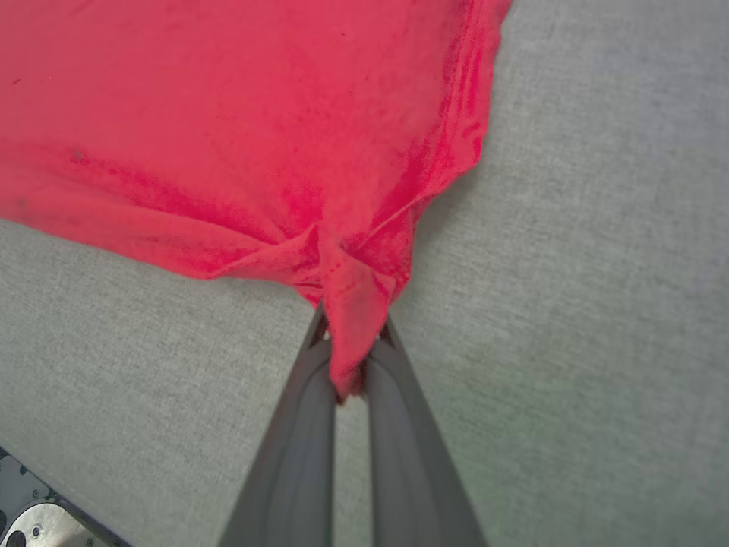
Compute the depth of the surface at (182,397) in camera coordinates. (in inches) Just the number. -> 5.6
How do the surface at (93,154) and the surface at (717,320) compare, which is closer to the camera? -> surface at (717,320)
Distance from the surface at (717,320) to the surface at (182,397) (inches)? Just the number. -> 7.4
depth from camera for the surface at (528,190)
(in inches) Just the number. -> 5.4
Range to the surface at (75,191) (inches)? Just the number. -> 5.8
I need to know if the surface at (699,83) is closer than 3.5 inches to the camera. -> no
How far does the surface at (528,190) sit from the surface at (672,144) (inches)? Just the number. -> 2.2
